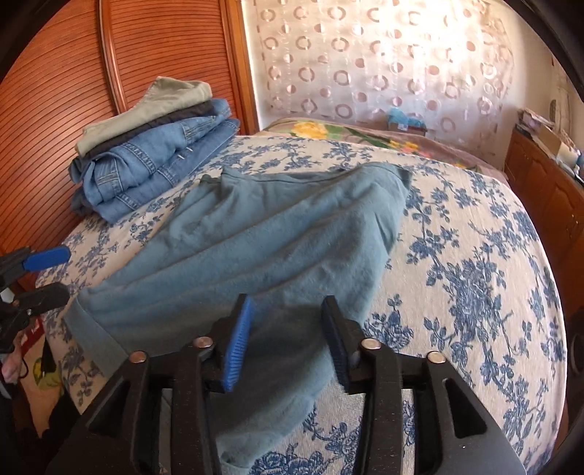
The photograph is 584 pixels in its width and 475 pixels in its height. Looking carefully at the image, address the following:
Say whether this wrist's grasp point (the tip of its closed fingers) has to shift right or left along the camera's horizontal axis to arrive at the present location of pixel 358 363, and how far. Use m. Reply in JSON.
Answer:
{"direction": "right", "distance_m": 0.025}

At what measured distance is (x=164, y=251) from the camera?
17.9 centimetres

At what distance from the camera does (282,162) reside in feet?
1.001

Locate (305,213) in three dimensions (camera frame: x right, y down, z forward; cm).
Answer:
(1.6, -2.3, 17.9)

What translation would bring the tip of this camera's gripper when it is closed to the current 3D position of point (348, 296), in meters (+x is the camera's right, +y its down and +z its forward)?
(0.037, -0.004, 0.000)

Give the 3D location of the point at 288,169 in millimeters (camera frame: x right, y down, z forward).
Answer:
(4, -96, 288)

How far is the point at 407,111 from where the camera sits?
4.791 ft

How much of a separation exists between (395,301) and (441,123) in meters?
2.003

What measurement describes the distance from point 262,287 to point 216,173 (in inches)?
8.85

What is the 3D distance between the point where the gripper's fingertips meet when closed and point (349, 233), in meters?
0.067

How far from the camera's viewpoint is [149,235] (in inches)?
8.79

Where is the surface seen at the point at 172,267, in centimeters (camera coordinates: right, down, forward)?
(-8.7, 1.9, 15.5)

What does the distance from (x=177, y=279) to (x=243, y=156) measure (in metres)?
0.249

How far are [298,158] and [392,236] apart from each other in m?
0.196

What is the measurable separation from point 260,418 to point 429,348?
11.0 centimetres

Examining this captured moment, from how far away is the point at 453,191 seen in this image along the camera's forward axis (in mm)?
225

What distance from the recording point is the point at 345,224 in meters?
0.161

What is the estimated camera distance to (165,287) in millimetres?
146

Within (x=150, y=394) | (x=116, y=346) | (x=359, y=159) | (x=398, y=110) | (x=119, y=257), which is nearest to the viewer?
(x=150, y=394)

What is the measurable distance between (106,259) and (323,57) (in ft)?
6.865

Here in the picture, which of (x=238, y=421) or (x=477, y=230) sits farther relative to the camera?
(x=477, y=230)

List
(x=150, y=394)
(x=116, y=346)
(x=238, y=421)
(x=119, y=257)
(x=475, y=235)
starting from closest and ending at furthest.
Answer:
(x=150, y=394) < (x=238, y=421) < (x=116, y=346) < (x=475, y=235) < (x=119, y=257)

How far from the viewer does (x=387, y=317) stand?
134mm

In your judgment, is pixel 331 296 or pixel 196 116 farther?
pixel 196 116

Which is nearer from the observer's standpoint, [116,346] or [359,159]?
[116,346]

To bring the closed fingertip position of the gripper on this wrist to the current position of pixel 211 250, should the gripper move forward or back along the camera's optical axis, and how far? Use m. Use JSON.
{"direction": "forward", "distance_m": 0.034}

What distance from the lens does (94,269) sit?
0.633 feet
